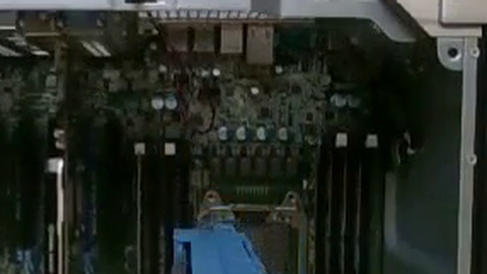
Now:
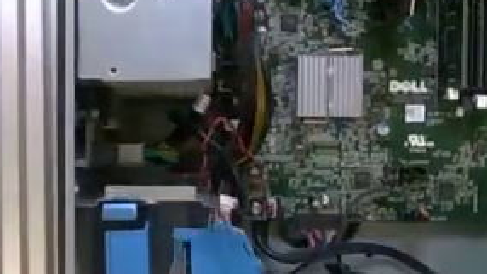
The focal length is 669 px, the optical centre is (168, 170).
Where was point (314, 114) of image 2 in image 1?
out of view
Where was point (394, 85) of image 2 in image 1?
out of view
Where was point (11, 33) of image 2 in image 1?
out of view
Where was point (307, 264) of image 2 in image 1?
out of view
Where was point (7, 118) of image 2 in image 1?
out of view
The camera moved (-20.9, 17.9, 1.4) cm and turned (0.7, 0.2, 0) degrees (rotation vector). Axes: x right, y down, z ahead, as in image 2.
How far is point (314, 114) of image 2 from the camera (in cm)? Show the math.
In image 1: out of view, so can't triangulate
Depth: about 45.2 cm
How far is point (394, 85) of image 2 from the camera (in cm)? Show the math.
In image 1: out of view, so can't triangulate
Depth: about 45.5 cm
